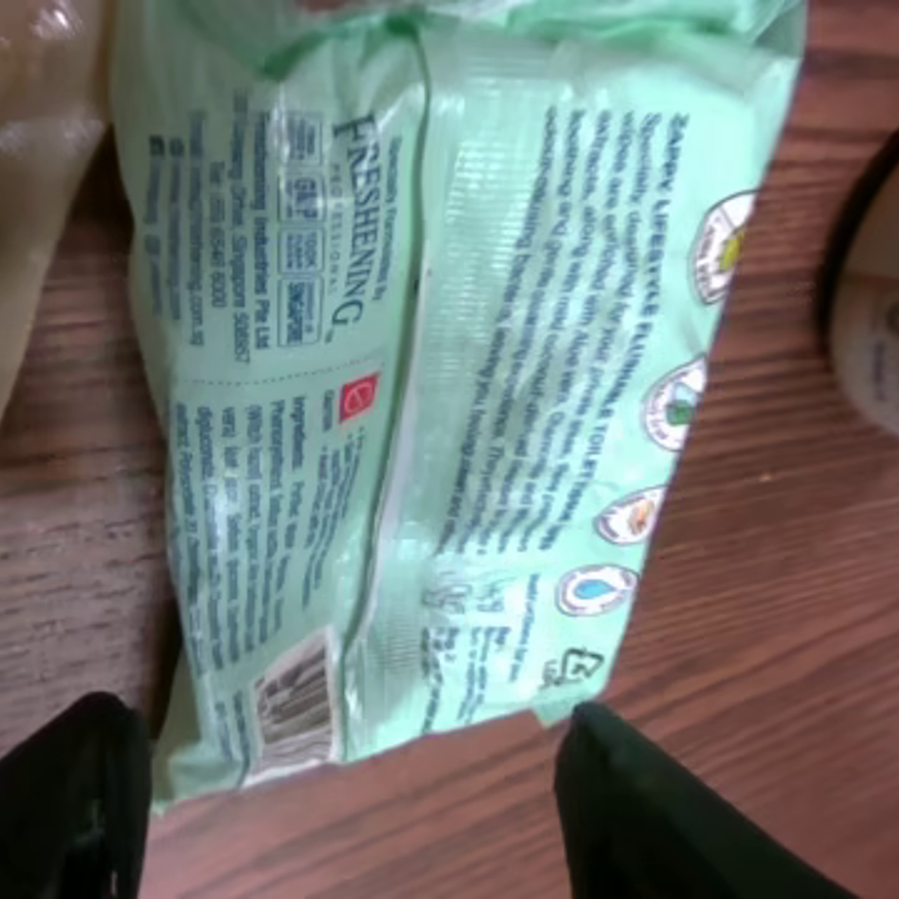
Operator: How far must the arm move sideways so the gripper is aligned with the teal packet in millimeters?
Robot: 10 mm right.
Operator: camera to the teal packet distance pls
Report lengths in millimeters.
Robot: Approximately 76 mm.
